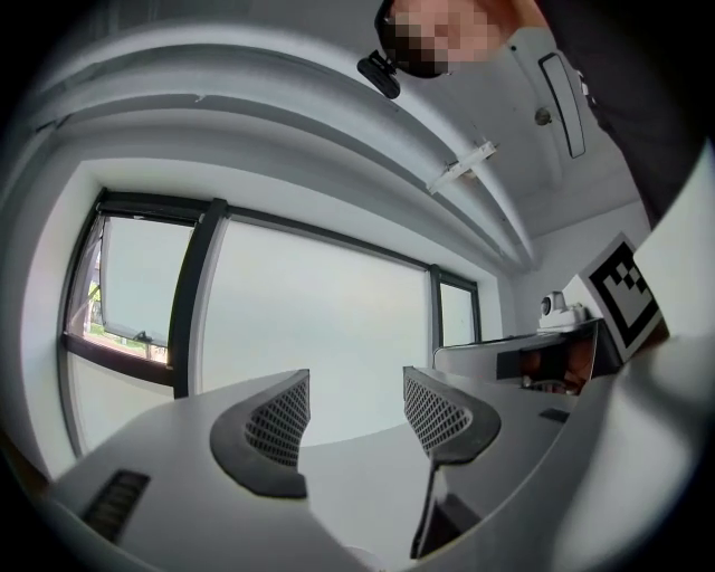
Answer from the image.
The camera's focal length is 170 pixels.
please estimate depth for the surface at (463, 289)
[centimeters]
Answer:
170.8
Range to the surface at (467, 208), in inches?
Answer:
37.3
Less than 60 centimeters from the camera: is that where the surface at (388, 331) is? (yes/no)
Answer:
No.
